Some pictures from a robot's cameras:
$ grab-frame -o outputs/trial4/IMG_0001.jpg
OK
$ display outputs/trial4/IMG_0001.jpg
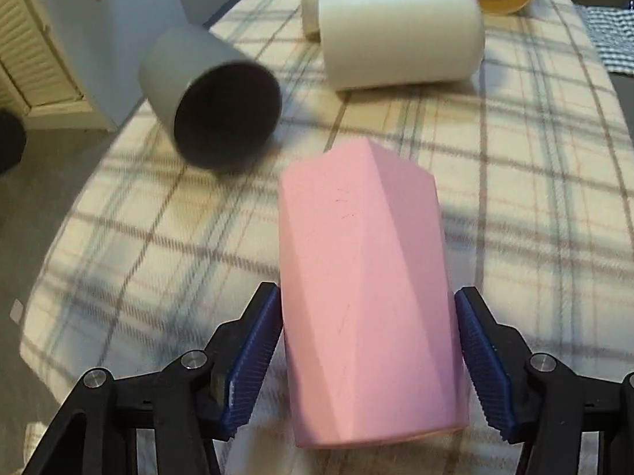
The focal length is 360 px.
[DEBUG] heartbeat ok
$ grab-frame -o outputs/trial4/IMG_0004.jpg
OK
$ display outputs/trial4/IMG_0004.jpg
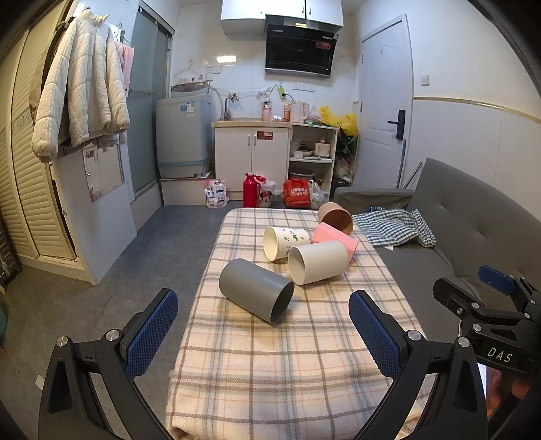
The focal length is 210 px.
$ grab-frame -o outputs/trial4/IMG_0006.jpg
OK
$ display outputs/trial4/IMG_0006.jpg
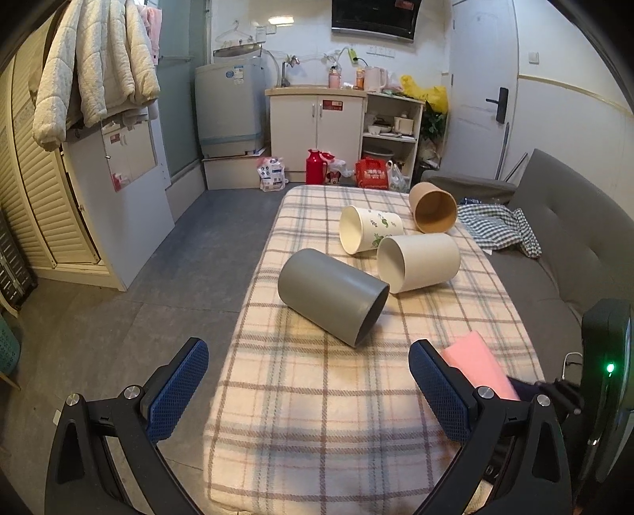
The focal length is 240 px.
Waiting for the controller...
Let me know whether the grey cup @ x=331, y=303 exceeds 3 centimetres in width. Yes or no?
Yes
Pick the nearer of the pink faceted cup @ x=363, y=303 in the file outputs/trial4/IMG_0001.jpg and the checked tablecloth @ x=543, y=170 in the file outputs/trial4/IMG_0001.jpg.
The pink faceted cup
